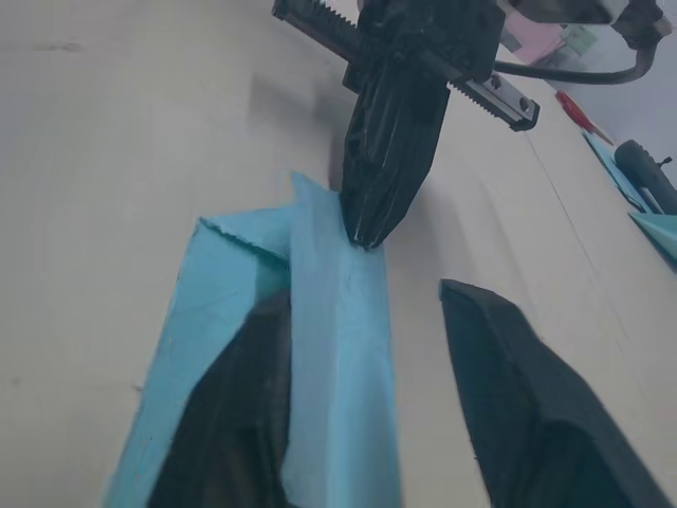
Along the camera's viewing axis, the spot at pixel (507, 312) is three inches out.
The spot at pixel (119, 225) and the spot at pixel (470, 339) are four inches apart.
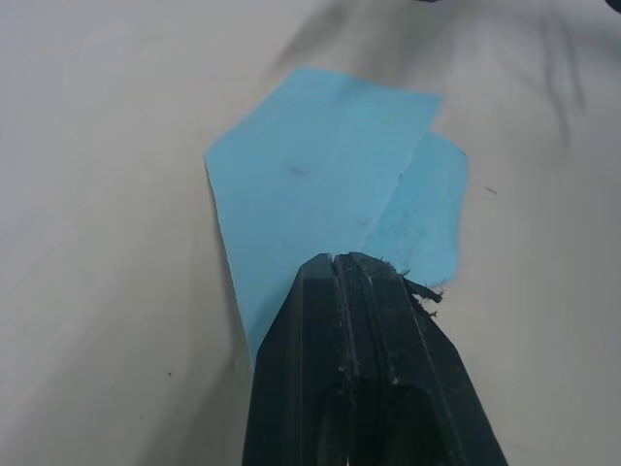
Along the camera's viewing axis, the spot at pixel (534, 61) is nine inches out.
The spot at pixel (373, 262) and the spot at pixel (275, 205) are two inches apart.
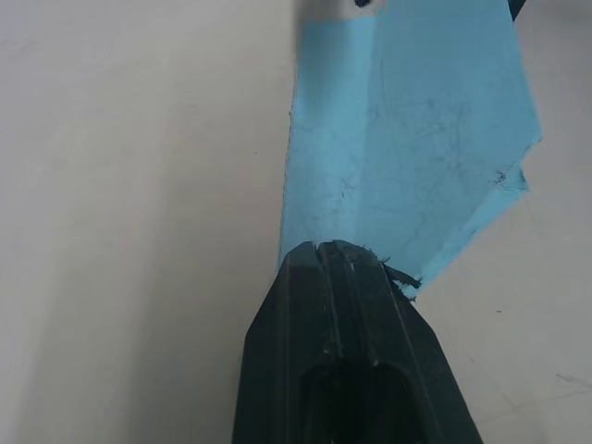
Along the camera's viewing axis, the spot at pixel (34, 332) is four inches out.
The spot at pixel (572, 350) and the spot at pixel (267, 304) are three inches apart.
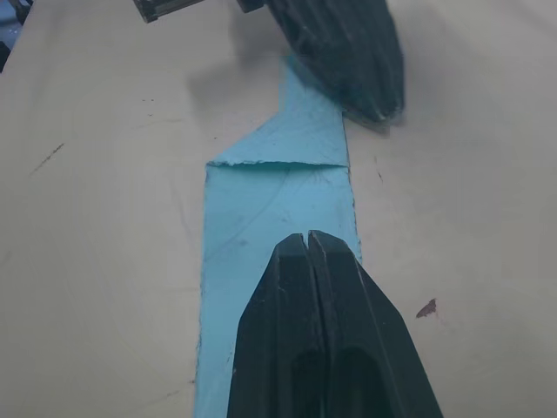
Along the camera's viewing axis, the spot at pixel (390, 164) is five inches out.
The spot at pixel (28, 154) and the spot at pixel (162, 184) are three inches apart.
